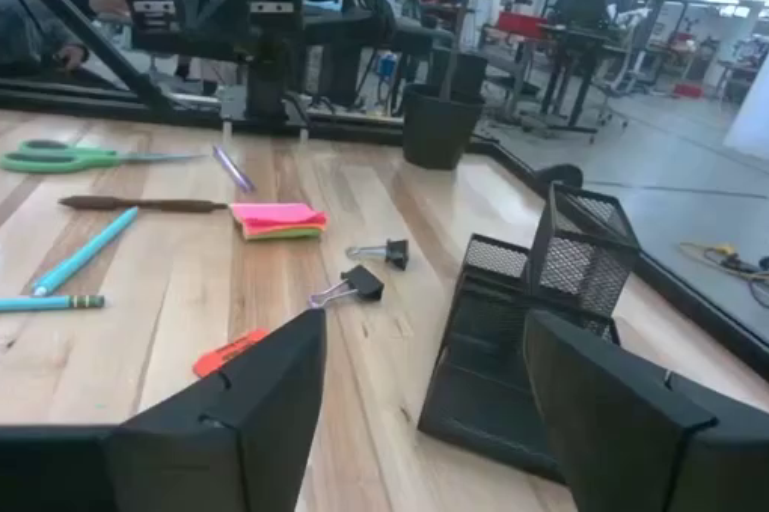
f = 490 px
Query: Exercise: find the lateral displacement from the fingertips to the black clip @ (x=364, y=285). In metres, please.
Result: Looks like 0.024 m left.
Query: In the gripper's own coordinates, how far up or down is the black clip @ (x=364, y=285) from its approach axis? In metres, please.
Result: It's 0.109 m down in the gripper's frame.
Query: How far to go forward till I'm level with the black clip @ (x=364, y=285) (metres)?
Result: Close to 0.251 m.
